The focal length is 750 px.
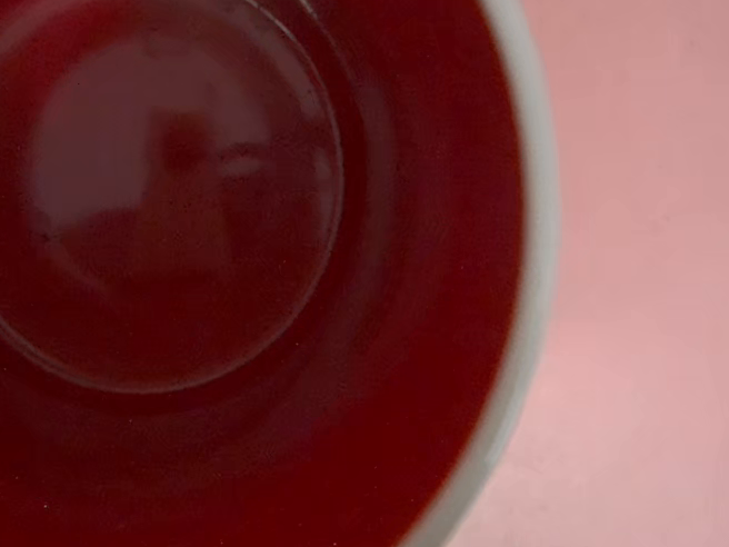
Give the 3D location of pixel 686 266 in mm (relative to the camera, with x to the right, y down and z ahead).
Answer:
(65, -3, 170)

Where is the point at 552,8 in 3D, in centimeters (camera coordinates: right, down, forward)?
(3.7, -5.1, 15.5)

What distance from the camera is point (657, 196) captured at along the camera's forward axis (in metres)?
0.166

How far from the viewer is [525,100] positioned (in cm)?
7.0

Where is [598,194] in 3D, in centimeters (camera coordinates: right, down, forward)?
(4.7, -1.7, 16.3)

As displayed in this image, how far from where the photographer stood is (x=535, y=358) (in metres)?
0.072

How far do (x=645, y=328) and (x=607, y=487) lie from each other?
32mm

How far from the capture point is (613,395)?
0.171 metres

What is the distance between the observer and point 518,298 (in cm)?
7.3

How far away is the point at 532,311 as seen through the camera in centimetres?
7.2

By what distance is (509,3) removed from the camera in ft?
0.224

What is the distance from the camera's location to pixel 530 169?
0.071 meters

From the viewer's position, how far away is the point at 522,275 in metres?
0.073
